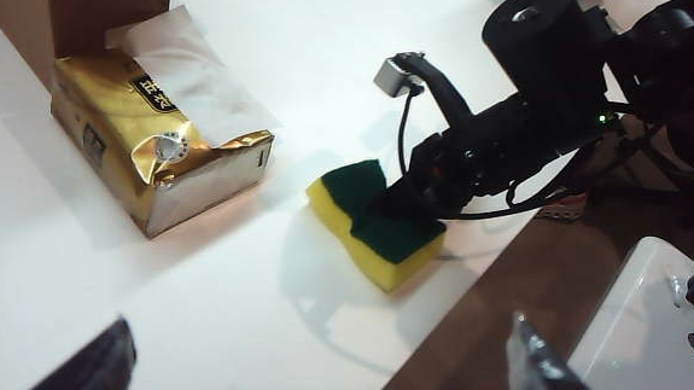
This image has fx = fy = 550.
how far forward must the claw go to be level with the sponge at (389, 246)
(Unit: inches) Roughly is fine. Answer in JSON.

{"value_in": 10}

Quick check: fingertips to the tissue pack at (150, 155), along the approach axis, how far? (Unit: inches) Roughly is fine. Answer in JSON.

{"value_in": 9}

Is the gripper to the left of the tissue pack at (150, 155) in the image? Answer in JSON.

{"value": false}

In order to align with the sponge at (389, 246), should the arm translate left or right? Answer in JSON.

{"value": "right"}

